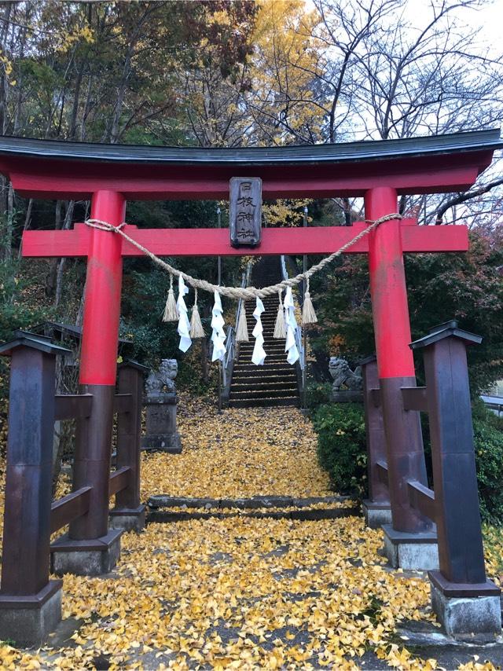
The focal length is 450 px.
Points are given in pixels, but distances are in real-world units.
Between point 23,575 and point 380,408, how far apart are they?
157 inches

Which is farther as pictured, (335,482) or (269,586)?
(335,482)

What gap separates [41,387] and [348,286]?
5.97 m

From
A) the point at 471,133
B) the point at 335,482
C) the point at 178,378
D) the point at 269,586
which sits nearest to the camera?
the point at 269,586

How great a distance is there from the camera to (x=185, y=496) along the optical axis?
6238 millimetres

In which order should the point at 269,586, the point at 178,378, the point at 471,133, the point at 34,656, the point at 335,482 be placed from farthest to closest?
the point at 178,378 > the point at 335,482 > the point at 471,133 > the point at 269,586 > the point at 34,656

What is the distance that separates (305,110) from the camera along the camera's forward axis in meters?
11.4

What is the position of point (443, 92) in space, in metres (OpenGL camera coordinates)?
(4.07, 5.15, -9.48)

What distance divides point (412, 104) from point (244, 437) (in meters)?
8.05

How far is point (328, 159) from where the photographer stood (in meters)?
4.74

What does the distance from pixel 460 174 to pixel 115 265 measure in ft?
12.7

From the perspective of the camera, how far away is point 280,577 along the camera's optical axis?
406 cm

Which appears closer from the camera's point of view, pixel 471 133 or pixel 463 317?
pixel 471 133

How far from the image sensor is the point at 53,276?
1070 cm

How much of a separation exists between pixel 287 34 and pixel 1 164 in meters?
9.54

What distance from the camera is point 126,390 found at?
18.1ft

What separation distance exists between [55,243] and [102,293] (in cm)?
78

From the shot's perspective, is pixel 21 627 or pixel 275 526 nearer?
pixel 21 627

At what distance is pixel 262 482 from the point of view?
22.6 feet

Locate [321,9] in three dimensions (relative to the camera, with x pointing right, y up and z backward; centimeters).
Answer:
(148, 694, -952)

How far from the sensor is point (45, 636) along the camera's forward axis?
304 cm

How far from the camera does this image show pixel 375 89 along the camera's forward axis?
10.2 m

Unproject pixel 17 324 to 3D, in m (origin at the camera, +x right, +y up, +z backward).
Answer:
(-3.62, 0.18, -6.93)
